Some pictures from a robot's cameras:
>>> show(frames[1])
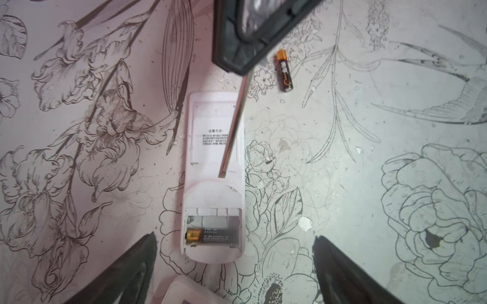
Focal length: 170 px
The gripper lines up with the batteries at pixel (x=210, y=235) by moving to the left.
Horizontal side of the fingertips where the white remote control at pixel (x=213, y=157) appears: left
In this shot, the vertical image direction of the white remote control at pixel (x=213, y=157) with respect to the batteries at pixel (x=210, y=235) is up.
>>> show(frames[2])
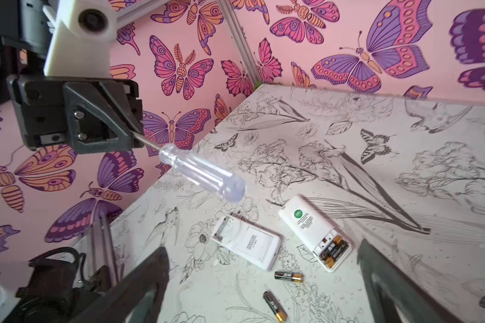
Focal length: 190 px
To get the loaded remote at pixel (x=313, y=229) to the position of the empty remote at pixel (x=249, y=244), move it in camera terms 4 inches to the left, 1 inch down and 1 inch forward.
